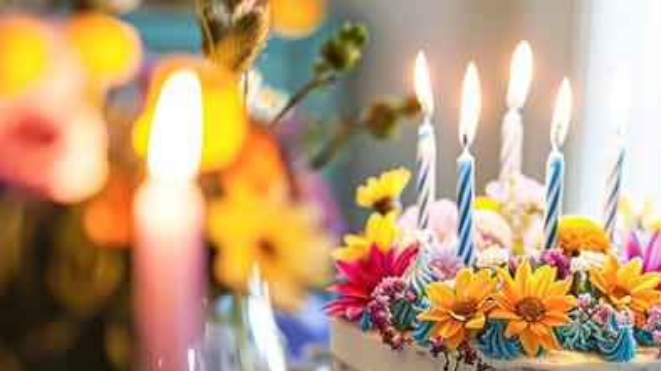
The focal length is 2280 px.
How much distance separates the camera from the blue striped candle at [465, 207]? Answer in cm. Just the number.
108.0
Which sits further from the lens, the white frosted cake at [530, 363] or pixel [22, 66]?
white frosted cake at [530, 363]
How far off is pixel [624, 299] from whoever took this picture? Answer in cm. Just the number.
105.8
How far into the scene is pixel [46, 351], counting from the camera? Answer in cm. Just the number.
79.6
